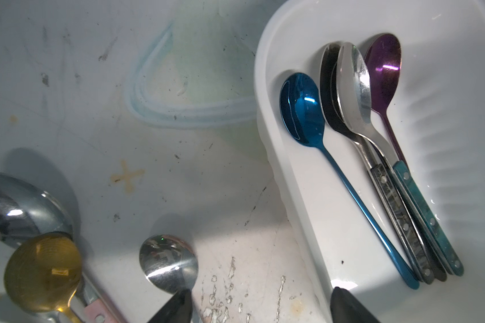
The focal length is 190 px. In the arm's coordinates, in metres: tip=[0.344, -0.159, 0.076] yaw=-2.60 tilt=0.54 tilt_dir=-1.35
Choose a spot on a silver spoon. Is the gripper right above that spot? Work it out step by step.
Silver spoon: at (168, 260)
Spot straight below the gripper: (248, 247)
Gap right in the picture ≈ -0.056 m
Gap up in the picture ≈ 0.001 m
Picture right, in the arm's axes = (cos(yaw), sin(yaw)) = (cos(-2.60), sin(-2.60)) = (-0.857, -0.516)
Picture up, in the arm's axes = (-sin(yaw), cos(yaw)) = (0.516, -0.857)
Move = gap right × picture right + gap up × picture up = -0.056 × (-0.857, -0.516) + 0.001 × (0.516, -0.857) = (0.049, 0.028) m
Goal = tip + move = (0.344, -0.159) + (0.049, 0.028) = (0.393, -0.131) m
Distance to move = √(0.049² + 0.028²) = 0.056 m
Lined up (within 0.02 m)? 0.056 ≥ 0.02, so no
